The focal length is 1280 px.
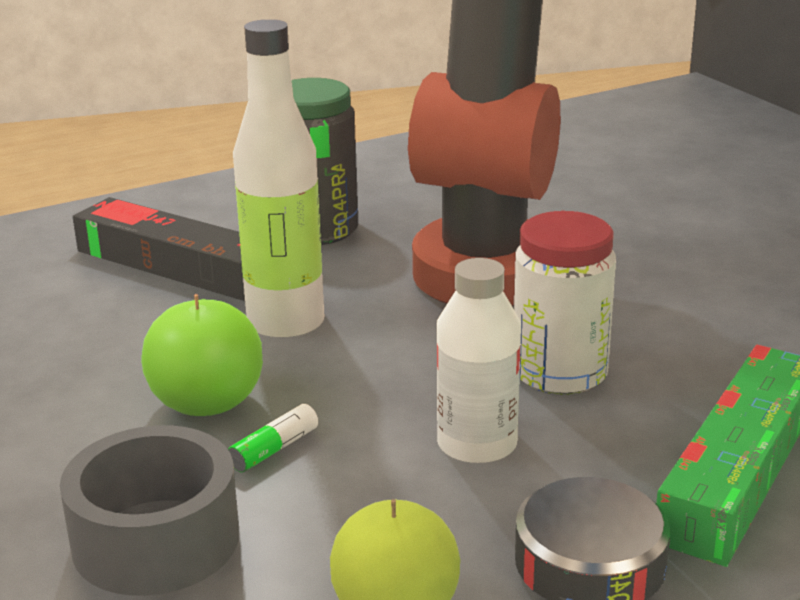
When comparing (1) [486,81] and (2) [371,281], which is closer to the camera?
(1) [486,81]

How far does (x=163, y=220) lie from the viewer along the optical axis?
1.071 metres

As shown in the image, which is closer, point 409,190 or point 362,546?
point 362,546

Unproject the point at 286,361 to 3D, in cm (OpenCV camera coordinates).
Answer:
(-8.3, 4.5, 93.3)

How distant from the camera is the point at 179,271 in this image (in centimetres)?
104.1

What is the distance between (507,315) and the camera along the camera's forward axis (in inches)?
30.86

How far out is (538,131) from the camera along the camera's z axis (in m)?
0.944

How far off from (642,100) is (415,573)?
885mm

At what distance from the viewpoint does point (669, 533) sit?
703 millimetres

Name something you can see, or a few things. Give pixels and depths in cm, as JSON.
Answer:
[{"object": "bottle", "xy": [478, 366], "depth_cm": 78.3}]

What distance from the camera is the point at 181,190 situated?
3.984 feet

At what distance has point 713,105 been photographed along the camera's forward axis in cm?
139.7

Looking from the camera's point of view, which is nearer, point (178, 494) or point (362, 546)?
point (362, 546)

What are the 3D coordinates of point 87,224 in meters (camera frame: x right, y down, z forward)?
(-0.264, -0.064, 1.078)

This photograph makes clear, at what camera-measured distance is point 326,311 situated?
99.8 cm

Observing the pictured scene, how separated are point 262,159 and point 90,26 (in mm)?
2932

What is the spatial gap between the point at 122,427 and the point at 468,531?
25.5 centimetres

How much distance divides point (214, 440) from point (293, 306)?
21.1 centimetres
